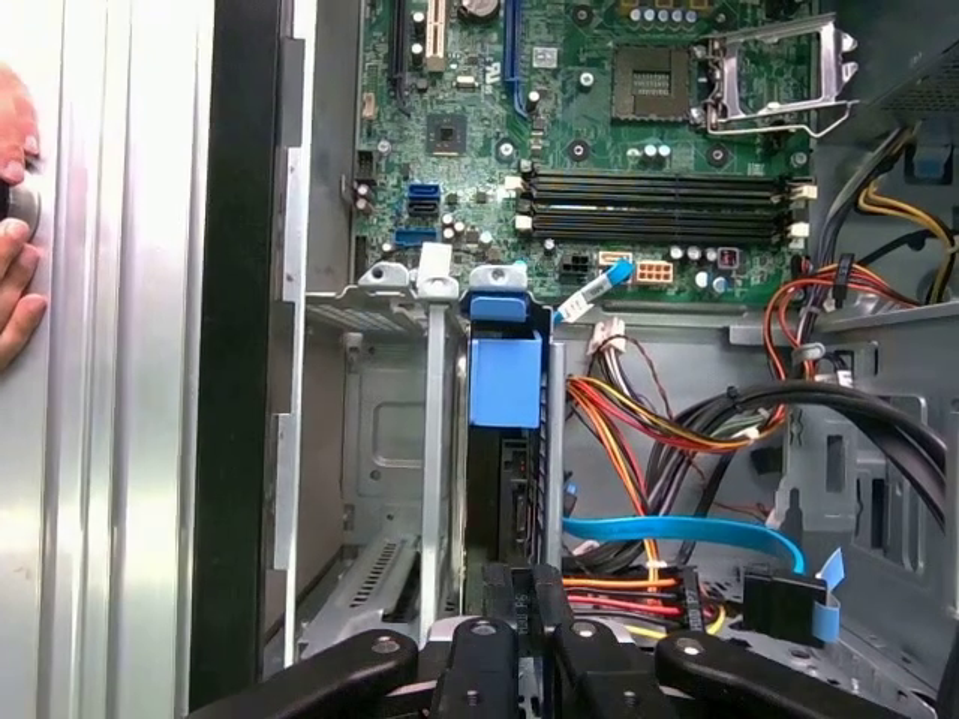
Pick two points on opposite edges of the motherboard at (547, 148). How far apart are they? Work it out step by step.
Real span ≈ 24.5 cm
Edge pixels: (358, 146), (810, 153)
Span in pixels = sqrt((810 - 358)^2 + (153 - 146)^2) = 452 px
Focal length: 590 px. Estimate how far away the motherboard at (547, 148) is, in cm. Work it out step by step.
Distance from the camera = focal length * real span / span in pixels = 590 * 24.5 / 452 = 32.0 cm
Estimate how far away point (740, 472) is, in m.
0.331
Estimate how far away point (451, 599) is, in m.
0.183
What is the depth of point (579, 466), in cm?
33.3
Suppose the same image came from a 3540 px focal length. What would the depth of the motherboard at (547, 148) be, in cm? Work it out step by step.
Distance from the camera = focal length * real span / span in pixels = 3540 * 24.5 / 452 = 191.9 cm
